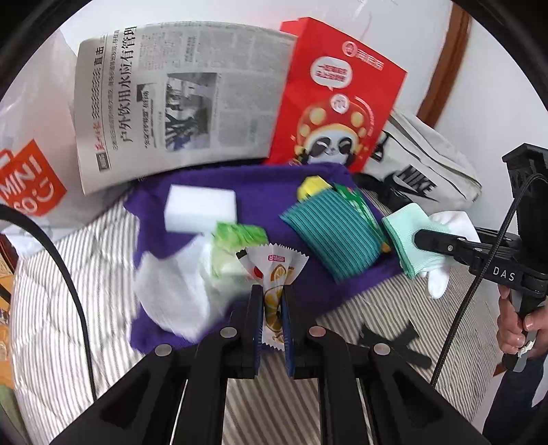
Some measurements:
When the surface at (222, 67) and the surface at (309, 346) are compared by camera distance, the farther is the surface at (222, 67).
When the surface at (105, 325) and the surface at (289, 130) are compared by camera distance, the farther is the surface at (289, 130).
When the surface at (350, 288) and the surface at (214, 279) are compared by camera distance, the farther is the surface at (350, 288).
